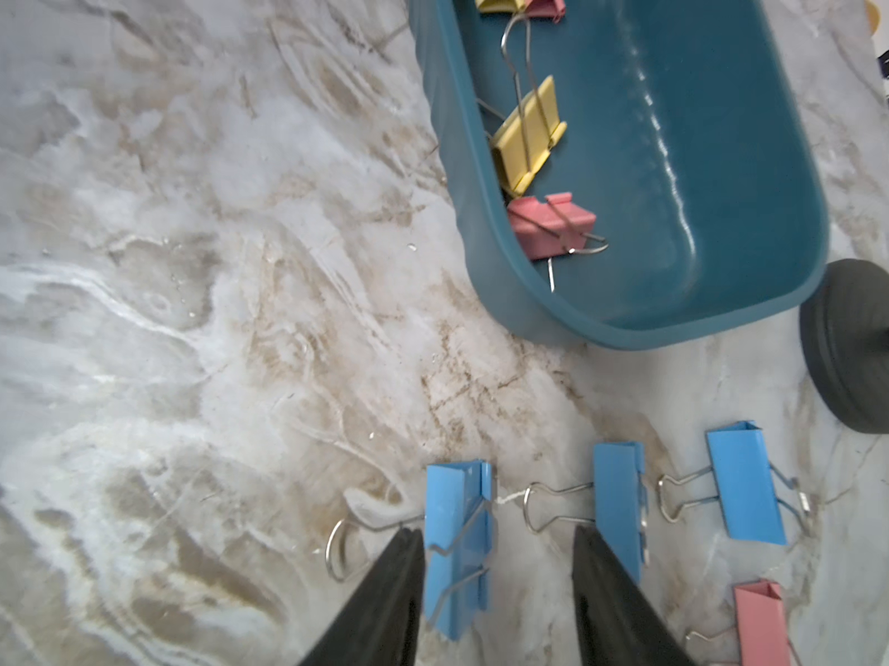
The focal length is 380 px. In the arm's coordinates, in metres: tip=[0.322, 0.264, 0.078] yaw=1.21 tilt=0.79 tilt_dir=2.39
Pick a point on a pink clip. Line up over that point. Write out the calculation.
Pink clip: at (553, 226)
Where the gripper would land: (456, 513)
Gap right in the picture ≈ 0.038 m
Gap up in the picture ≈ 0.111 m
Picture right, in the arm's axes = (cos(yaw), sin(yaw)) = (cos(1.21), sin(1.21)) = (0.353, 0.936)
Picture up, in the arm's axes = (-sin(yaw), cos(yaw)) = (-0.936, 0.353)
Move = gap right × picture right + gap up × picture up = 0.038 × (0.353, 0.936) + 0.111 × (-0.936, 0.353) = (-0.090, 0.075) m
Target = tip + move = (0.322, 0.264) + (-0.090, 0.075) = (0.232, 0.339) m
Length of the move = √((-0.090)² + 0.075²) = 0.117 m
Lined up before moving (within 0.02 m)? 0.117 ≥ 0.02, so no
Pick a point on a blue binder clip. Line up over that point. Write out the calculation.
Blue binder clip: at (743, 468)
Where the gripper would land: (456, 513)
Gap right in the picture ≈ 0.147 m
Gap up in the picture ≈ 0.012 m
Picture right, in the arm's axes = (cos(yaw), sin(yaw)) = (cos(1.21), sin(1.21)) = (0.353, 0.936)
Picture up, in the arm's axes = (-sin(yaw), cos(yaw)) = (-0.936, 0.353)
Move = gap right × picture right + gap up × picture up = 0.147 × (0.353, 0.936) + 0.012 × (-0.936, 0.353) = (0.041, 0.142) m
Target = tip + move = (0.322, 0.264) + (0.041, 0.142) = (0.363, 0.406) m
Length of the move = √(0.041² + 0.142²) = 0.148 m
Lined up before moving (within 0.02 m)? 0.148 ≥ 0.02, so no
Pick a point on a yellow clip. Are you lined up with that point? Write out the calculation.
Yellow clip: at (523, 145)
Where the gripper would land: (456, 513)
Gap right in the picture ≈ 0.026 m
Gap up in the picture ≈ 0.150 m
Picture right, in the arm's axes = (cos(yaw), sin(yaw)) = (cos(1.21), sin(1.21)) = (0.353, 0.936)
Picture up, in the arm's axes = (-sin(yaw), cos(yaw)) = (-0.936, 0.353)
Move = gap right × picture right + gap up × picture up = 0.026 × (0.353, 0.936) + 0.150 × (-0.936, 0.353) = (-0.131, 0.077) m
Target = tip + move = (0.322, 0.264) + (-0.131, 0.077) = (0.191, 0.341) m
Length of the move = √((-0.131)² + 0.077²) = 0.152 m
Lined up (within 0.02 m)? 0.152 ≥ 0.02, so no
